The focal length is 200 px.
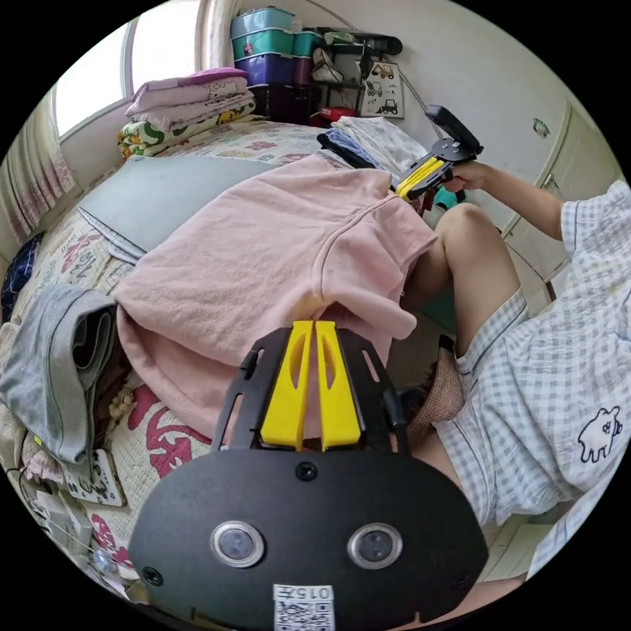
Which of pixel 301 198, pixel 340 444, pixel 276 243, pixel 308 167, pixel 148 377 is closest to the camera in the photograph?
pixel 340 444

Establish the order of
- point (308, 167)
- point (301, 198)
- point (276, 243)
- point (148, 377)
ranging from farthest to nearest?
point (308, 167)
point (301, 198)
point (276, 243)
point (148, 377)

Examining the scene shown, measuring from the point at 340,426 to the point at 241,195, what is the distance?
43.5 centimetres

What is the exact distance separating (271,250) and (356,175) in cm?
34.6

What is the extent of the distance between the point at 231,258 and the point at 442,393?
53.9 centimetres

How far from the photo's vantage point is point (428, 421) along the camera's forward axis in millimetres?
376

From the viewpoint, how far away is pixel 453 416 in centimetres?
37.0

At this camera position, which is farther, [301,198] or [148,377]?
[301,198]

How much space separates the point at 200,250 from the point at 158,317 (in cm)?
12.5

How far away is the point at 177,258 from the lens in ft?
0.819

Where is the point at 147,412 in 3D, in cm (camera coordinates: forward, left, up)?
(19.2, 23.8, -13.6)

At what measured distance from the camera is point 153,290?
0.210 meters

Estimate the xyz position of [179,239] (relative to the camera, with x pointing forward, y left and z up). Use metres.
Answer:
(0.266, 0.228, 0.129)

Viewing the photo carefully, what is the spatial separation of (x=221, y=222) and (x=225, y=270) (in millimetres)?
115

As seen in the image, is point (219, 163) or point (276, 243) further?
point (219, 163)

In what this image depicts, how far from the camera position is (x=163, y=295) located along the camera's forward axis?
0.212 metres

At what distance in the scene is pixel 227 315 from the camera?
230 millimetres

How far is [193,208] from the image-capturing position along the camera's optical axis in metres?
0.405

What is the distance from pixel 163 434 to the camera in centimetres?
17.9

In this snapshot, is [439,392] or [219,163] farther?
[219,163]

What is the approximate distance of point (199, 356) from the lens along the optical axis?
0.764ft

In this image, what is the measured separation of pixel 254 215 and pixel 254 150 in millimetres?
687

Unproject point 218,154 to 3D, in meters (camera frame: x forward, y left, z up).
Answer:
(0.637, 0.436, 0.731)
